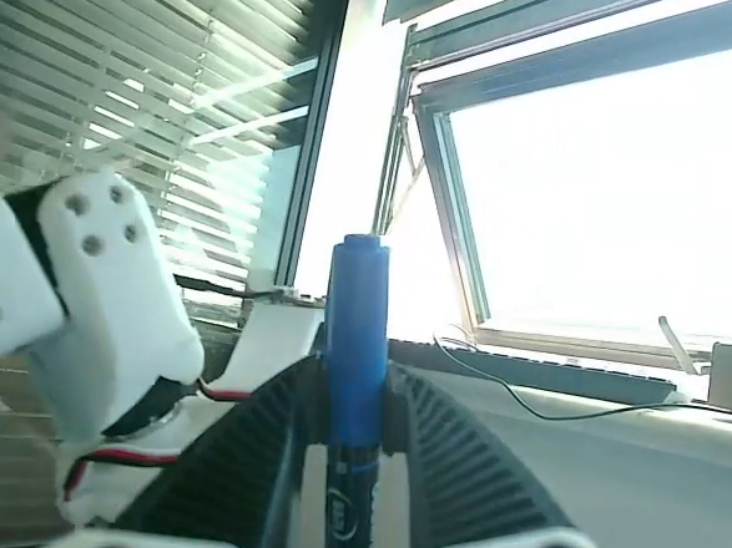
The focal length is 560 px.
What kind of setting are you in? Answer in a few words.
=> Indoors, beside bright windows
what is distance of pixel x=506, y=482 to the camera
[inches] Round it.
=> 4 inches
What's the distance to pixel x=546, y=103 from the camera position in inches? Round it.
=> 34 inches
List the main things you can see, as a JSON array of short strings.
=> ["blue-capped marker", "black ribbed gripper fingers", "white robot arm part", "window", "window blinds", "red and black wires", "thin dark cable"]
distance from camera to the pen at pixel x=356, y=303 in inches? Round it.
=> 5 inches
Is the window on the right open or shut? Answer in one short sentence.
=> The window on the right is tilted open.
